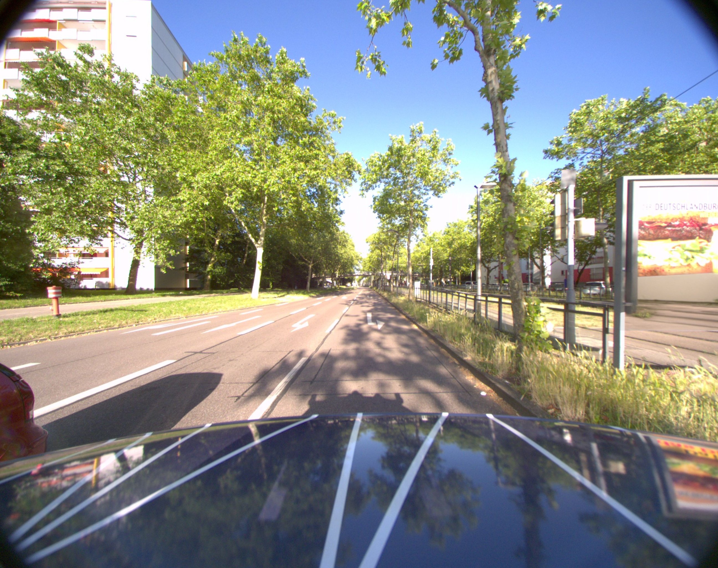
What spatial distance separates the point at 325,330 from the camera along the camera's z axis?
9368 millimetres

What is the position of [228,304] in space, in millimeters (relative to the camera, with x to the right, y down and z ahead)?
(-9566, 1313, 18354)

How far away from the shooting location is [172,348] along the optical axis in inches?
287

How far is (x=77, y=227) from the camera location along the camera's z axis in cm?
1370

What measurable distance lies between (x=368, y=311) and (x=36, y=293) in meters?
20.2

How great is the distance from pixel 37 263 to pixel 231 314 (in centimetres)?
1095

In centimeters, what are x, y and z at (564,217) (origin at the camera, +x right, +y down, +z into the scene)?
(458, -155, 565)

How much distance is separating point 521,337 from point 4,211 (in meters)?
24.6

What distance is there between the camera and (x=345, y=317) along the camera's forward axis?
42.1 feet

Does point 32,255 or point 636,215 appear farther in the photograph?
point 32,255

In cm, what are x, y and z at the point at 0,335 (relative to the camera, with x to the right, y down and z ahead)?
(-1101, 148, 770)

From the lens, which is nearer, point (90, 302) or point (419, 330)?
point (419, 330)

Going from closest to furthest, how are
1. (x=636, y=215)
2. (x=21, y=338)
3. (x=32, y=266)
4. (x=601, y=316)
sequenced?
(x=636, y=215)
(x=601, y=316)
(x=21, y=338)
(x=32, y=266)

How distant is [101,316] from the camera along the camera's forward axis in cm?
1116

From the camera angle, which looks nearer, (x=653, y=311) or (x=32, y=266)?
(x=653, y=311)

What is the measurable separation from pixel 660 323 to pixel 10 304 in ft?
76.8

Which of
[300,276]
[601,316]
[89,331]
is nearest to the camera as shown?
[601,316]

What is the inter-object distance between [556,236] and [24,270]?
81.1 ft

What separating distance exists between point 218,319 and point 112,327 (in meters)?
3.97

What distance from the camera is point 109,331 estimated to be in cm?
964

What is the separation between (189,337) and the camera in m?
8.93

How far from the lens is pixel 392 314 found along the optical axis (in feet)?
44.2

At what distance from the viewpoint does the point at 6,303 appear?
41.9ft
